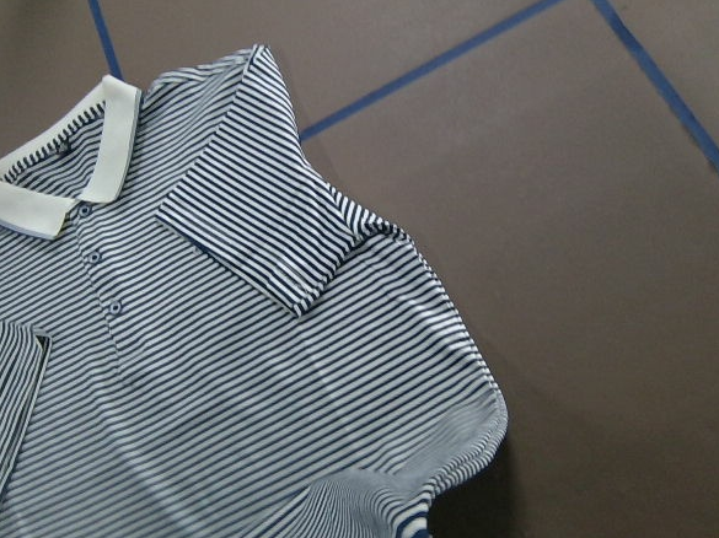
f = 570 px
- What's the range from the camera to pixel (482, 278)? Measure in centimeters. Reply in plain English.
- Measured from the camera, pixel (482, 278) is 41 cm away.
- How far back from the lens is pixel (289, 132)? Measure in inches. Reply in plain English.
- The z-distance from the camera to pixel (289, 132) is 19 in.
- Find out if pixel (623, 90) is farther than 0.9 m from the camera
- No.
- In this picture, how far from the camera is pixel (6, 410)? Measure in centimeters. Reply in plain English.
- Relative to the camera, pixel (6, 410) sits at a depth of 48 cm.
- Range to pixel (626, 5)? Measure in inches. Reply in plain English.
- Along the camera's viewing axis, pixel (626, 5) is 17 in out.
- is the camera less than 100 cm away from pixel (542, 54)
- Yes.
